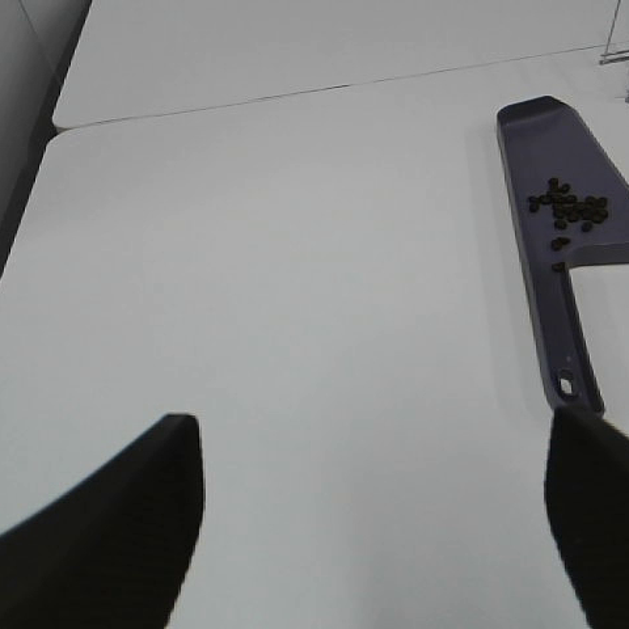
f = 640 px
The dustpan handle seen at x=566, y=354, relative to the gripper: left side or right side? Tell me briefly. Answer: right
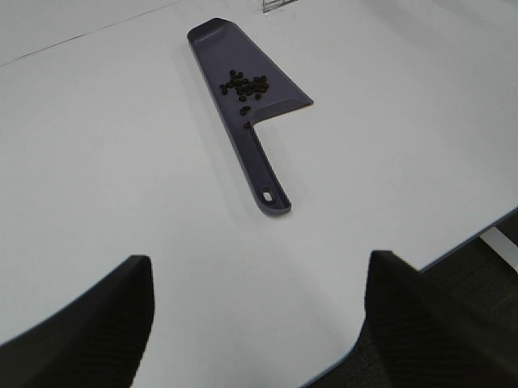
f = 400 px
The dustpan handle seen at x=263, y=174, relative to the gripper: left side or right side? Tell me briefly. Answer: right
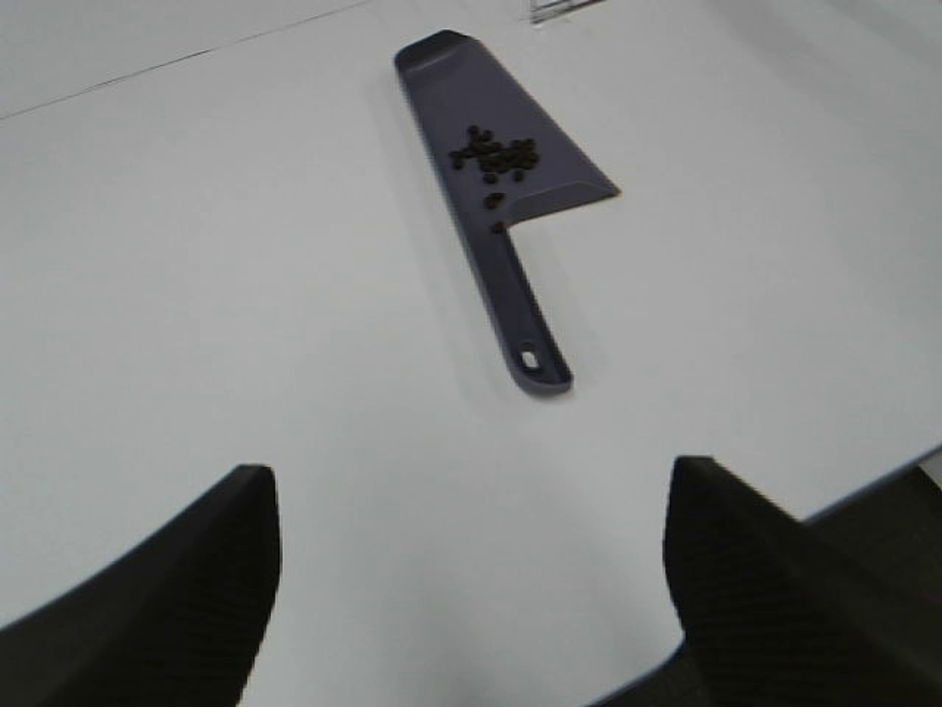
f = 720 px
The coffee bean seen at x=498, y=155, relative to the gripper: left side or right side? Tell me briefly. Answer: right
